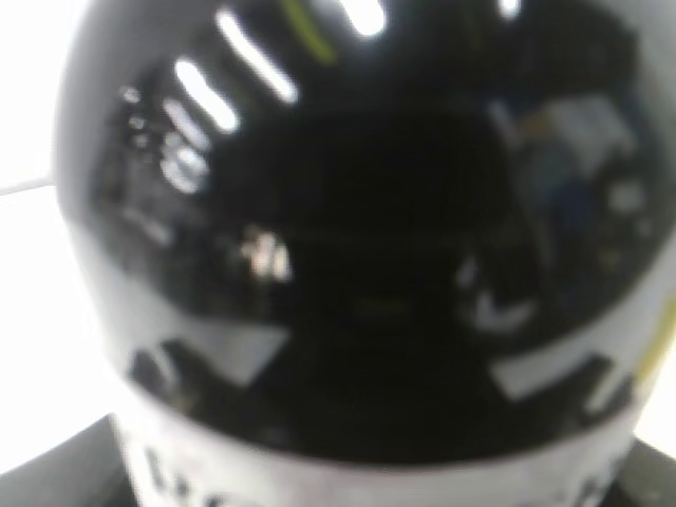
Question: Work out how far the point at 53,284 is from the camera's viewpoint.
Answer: around 0.223 m

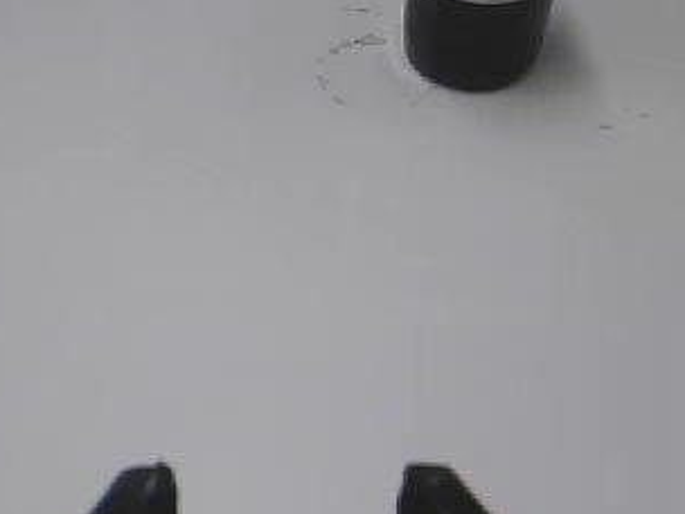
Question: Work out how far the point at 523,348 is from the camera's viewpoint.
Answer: around 0.383 m

